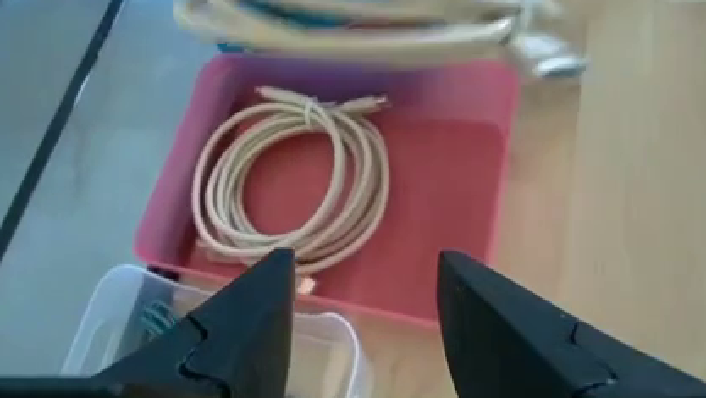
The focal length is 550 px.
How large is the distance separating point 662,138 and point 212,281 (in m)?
0.347

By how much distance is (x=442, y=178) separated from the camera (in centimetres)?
42.9

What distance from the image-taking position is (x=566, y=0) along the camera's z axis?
0.467 m

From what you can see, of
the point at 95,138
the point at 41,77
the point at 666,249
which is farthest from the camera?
the point at 41,77

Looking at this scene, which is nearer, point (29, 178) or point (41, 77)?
point (29, 178)

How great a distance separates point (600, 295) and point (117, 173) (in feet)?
5.135

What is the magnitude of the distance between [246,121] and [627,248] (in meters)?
0.304

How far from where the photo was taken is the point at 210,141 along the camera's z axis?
452mm

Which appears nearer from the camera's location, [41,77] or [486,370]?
[486,370]

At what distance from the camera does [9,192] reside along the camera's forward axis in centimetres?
173.4

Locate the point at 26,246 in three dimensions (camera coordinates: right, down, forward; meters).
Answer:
(-1.011, 0.147, 1.622)

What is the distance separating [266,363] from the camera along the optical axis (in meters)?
0.078

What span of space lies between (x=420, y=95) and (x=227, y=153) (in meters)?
0.165

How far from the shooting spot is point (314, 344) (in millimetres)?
401

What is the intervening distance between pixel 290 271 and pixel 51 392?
6.4cm

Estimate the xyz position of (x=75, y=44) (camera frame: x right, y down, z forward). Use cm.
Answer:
(-104.8, -58.1, 196.6)

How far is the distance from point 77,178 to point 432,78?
5.153 feet

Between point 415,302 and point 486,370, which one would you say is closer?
point 486,370

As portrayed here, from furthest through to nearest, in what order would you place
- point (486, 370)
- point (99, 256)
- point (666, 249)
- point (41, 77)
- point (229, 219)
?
point (41, 77) → point (99, 256) → point (229, 219) → point (666, 249) → point (486, 370)

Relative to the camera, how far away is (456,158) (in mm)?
434

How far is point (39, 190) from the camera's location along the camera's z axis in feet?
5.583

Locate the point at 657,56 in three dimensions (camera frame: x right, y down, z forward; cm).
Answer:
(23.0, -10.8, 42.6)

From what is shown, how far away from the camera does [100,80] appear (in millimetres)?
1843
